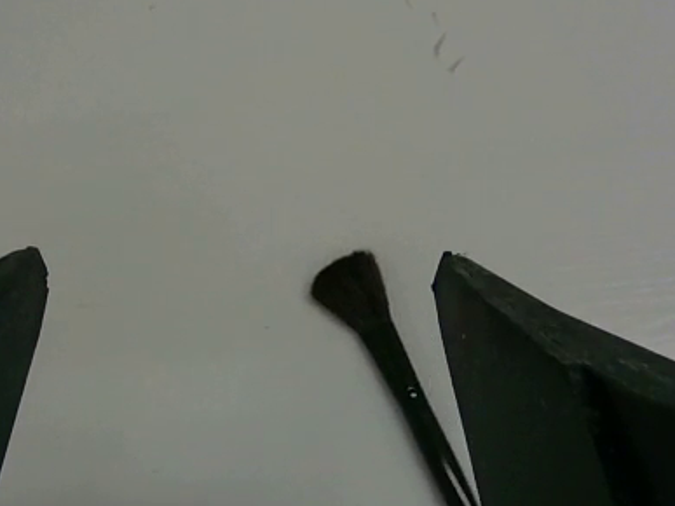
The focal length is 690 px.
<question>Given the gripper's current pointing direction, how far ahead of the fingertips is the small brush at (x=346, y=288)?</question>
<answer>Approx. 10.0 centimeters</answer>
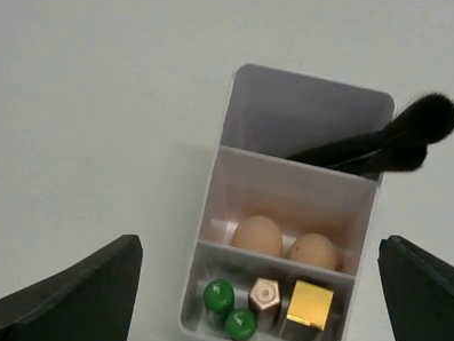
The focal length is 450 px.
<question>Given the gripper's current pointing direction, how far ahead of the fingertips is the makeup brush at (x=428, y=120)?</question>
<answer>Approx. 8.1 centimeters</answer>
